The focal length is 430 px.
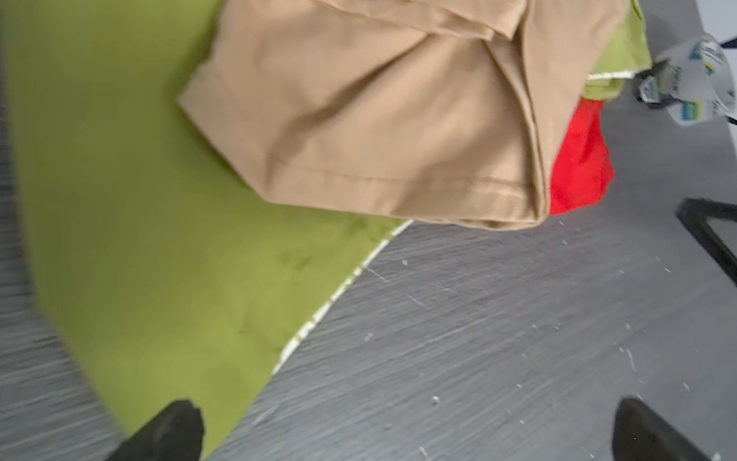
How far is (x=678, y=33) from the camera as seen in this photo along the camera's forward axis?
517 millimetres

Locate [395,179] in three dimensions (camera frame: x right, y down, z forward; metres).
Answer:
(0.014, -0.024, 0.207)

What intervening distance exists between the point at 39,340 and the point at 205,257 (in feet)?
0.188

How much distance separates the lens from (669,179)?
438mm

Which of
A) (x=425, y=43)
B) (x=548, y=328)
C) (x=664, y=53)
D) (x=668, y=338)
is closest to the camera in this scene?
(x=425, y=43)

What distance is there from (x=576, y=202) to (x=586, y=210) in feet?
0.137

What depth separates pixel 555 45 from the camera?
0.644 ft

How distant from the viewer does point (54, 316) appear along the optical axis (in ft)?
0.498

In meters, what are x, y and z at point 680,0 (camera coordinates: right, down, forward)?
(0.434, -0.297, 0.537)

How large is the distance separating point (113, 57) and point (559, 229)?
301 millimetres

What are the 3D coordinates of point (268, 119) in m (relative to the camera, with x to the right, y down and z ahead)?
(-0.043, -0.046, 0.187)

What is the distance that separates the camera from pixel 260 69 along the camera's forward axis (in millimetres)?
183

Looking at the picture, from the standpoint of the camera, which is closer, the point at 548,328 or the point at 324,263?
the point at 324,263

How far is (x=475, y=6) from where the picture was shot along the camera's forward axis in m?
0.178

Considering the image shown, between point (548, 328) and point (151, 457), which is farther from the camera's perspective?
point (548, 328)

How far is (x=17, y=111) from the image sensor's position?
0.479 feet

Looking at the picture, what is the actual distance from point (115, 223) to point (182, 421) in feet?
0.282

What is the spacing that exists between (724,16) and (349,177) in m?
0.722

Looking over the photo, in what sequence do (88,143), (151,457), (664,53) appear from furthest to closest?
(664,53)
(88,143)
(151,457)

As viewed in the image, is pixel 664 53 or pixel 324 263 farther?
pixel 664 53

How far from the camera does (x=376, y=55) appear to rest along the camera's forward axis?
0.193 meters

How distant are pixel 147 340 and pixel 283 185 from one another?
74 millimetres

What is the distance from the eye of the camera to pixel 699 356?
414 mm
